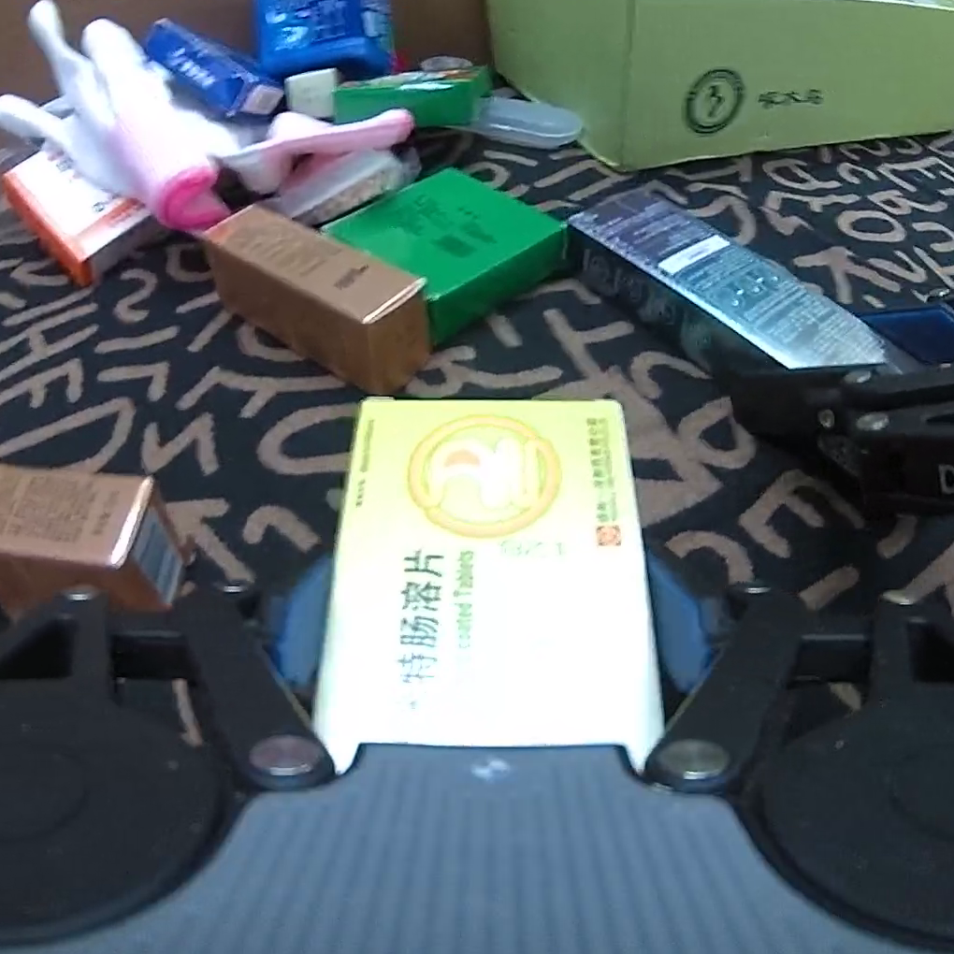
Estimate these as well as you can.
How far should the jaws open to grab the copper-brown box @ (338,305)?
~3.6 centimeters
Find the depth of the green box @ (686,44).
~26.2 centimeters
